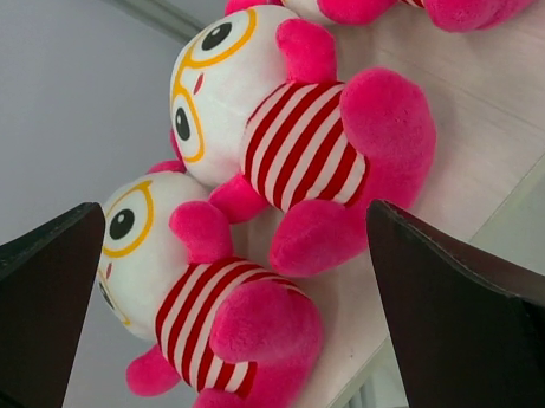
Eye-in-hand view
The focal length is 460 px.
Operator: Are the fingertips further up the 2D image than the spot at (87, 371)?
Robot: yes
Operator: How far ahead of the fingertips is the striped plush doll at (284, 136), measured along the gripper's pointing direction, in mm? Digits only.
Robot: 81
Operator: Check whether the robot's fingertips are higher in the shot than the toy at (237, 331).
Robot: yes
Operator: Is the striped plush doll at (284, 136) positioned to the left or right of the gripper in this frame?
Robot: right
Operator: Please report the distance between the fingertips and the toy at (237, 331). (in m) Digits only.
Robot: 0.088
